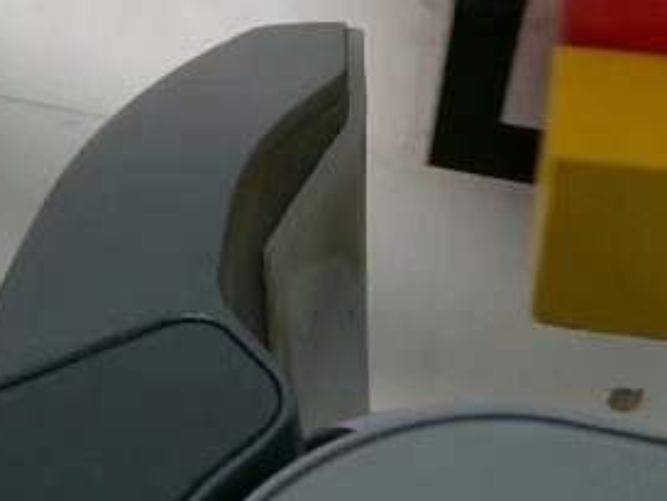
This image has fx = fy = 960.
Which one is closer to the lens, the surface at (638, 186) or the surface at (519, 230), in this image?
surface at (638, 186)
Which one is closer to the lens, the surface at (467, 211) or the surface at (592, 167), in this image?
surface at (592, 167)
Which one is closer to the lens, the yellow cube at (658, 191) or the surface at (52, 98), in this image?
yellow cube at (658, 191)
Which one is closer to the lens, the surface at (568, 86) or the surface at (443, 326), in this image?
surface at (568, 86)
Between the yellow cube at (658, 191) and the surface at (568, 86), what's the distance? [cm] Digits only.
3.0
